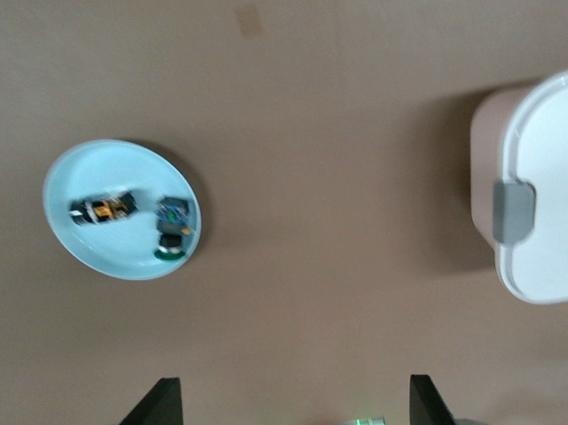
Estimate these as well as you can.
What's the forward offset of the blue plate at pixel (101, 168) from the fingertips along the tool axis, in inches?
The approach-axis offset between the TCP and the blue plate at pixel (101, 168) is 12.7 in.

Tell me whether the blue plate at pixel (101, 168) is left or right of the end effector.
Horizontally, the blue plate at pixel (101, 168) is offset from the gripper to the left.

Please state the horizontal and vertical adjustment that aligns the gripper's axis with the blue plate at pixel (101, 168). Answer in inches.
To center the blue plate at pixel (101, 168) on the tool axis, the gripper moves 10.4 in left and 4.7 in up.

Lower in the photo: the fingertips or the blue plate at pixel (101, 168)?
The fingertips are lower in the photo.

